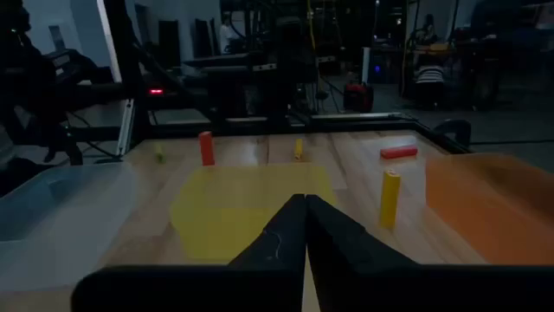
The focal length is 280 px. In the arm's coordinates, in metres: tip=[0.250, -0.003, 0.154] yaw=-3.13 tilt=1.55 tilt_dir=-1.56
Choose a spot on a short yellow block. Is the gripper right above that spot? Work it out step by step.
Short yellow block: at (390, 198)
Where the gripper would land: below the picture
Offset right in the picture ≈ 0.127 m
Offset up in the picture ≈ 0.223 m
Picture right, in the arm's axes = (cos(yaw), sin(yaw)) = (cos(-3.13), sin(-3.13)) = (-1.000, -0.012)
Picture up, in the arm's axes = (-sin(yaw), cos(yaw)) = (0.012, -1.000)
Move = offset right * picture right + offset up * picture up = 0.127 * (-1.000, -0.012) + 0.223 * (0.012, -1.000) = (-0.124, -0.225) m
Target = tip + move = (0.250, -0.003) + (-0.124, -0.225) = (0.126, -0.228) m
Length of the move = sqrt((-0.124)^2 + (-0.225)^2) = 0.257 m
Lined up (within 0.02 m)? 0.257 >= 0.02, so no
